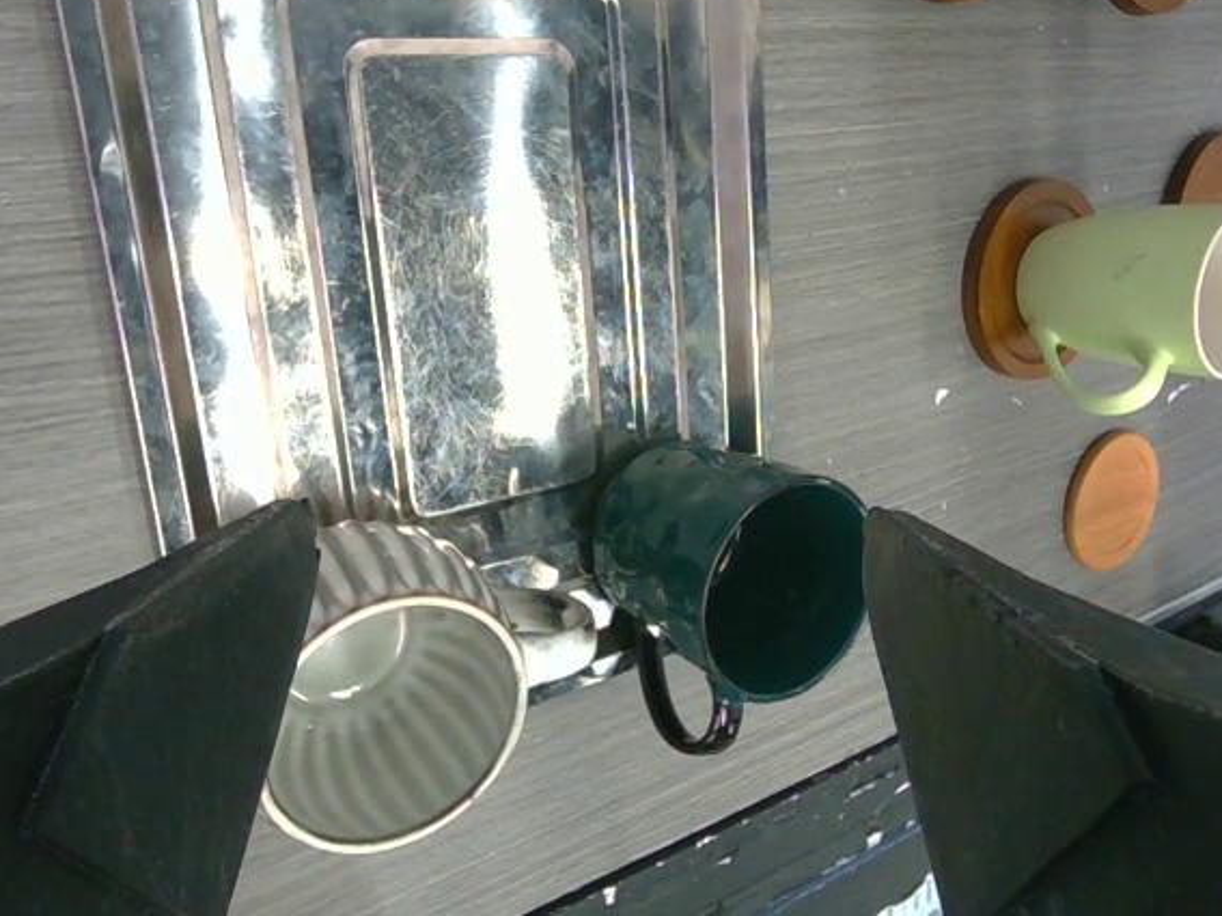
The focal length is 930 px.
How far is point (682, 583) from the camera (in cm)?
34.1
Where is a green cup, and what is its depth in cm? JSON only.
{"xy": [725, 529], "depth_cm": 33.1}
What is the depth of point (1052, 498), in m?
0.56
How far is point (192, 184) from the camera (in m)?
0.30
